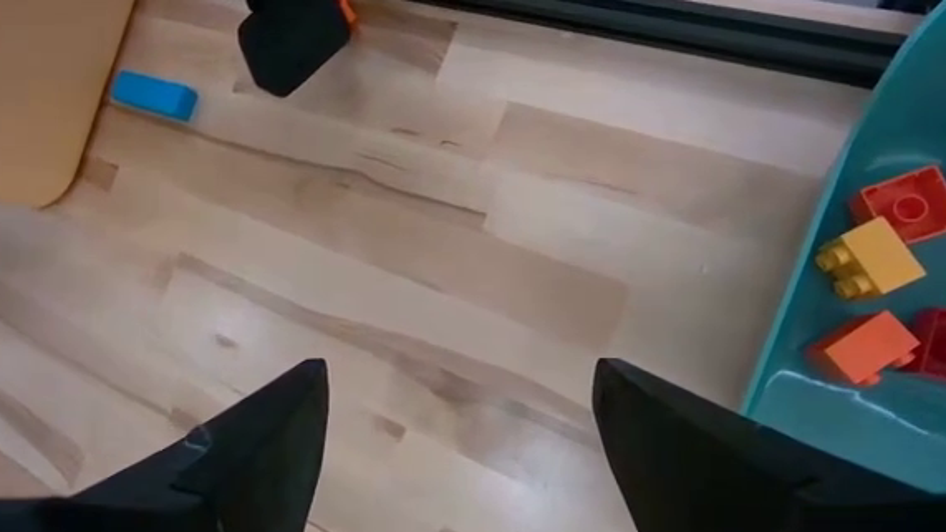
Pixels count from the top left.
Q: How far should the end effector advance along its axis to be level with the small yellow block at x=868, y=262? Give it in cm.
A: It's 14.1 cm.
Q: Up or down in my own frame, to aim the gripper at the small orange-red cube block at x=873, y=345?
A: In the gripper's frame, pointing straight at the small orange-red cube block at x=873, y=345 requires the gripper to move down.
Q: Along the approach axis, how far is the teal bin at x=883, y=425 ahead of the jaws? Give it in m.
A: Approx. 0.129 m.
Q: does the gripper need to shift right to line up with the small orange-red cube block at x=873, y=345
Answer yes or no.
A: Yes
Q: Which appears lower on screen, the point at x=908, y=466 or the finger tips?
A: The point at x=908, y=466 is lower in the image.
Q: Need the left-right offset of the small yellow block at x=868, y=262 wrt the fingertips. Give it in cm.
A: 19.4 cm to the right to line up with the small yellow block at x=868, y=262.
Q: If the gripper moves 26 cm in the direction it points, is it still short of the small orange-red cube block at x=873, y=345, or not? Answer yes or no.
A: No
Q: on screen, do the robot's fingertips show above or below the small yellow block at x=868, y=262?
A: The robot's fingertips appear below the small yellow block at x=868, y=262 in the picture.
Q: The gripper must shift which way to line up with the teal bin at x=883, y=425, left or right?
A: Right!
